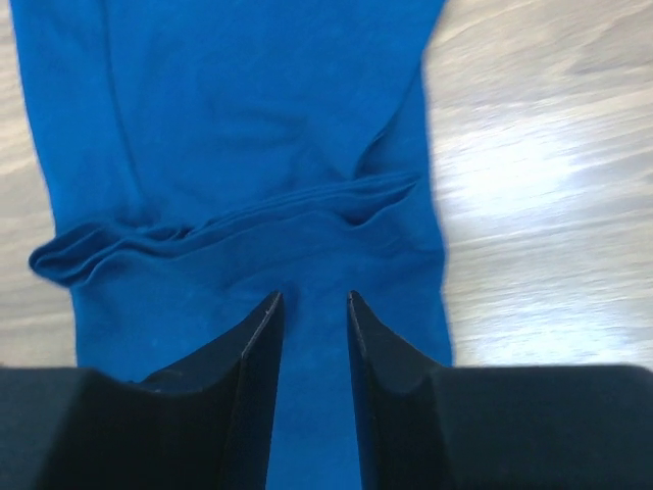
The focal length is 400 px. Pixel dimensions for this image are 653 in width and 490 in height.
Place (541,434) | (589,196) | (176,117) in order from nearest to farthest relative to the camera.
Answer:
(541,434) → (589,196) → (176,117)

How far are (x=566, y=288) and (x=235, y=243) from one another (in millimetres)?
170

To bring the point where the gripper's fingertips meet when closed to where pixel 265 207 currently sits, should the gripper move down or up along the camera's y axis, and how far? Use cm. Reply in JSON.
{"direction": "up", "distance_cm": 3.9}

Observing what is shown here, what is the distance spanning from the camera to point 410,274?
20.7 cm

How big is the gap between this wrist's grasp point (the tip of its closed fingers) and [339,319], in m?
0.069

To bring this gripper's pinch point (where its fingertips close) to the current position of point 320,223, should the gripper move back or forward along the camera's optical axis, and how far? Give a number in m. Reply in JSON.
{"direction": "forward", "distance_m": 0.054}

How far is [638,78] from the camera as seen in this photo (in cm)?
18.6

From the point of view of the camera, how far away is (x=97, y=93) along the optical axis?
0.788 feet

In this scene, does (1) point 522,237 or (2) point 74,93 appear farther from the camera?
(2) point 74,93

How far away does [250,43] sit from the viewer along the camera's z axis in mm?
215

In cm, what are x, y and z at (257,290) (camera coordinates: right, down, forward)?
(-3.9, 2.3, 21.7)

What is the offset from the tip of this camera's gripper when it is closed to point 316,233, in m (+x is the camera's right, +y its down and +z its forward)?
(0.000, -0.027, 0.057)

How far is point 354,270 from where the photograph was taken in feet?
0.688

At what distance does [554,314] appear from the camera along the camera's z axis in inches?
7.94

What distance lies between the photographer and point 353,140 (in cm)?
20.3

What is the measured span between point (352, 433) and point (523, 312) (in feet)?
0.366

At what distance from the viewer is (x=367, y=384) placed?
67 millimetres

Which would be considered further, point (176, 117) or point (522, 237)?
point (176, 117)

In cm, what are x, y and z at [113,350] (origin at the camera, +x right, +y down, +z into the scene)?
(-13.4, 6.4, 24.6)

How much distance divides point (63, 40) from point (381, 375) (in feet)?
0.926

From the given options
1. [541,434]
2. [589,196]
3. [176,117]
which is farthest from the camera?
[176,117]

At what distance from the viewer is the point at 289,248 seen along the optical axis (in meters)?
0.210

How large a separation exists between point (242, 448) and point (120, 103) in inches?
9.00

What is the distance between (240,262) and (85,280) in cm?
9.0

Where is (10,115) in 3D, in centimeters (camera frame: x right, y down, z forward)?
(-20.9, -8.6, 26.0)

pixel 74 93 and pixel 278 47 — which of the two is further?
pixel 74 93

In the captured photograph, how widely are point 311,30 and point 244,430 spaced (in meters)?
0.197
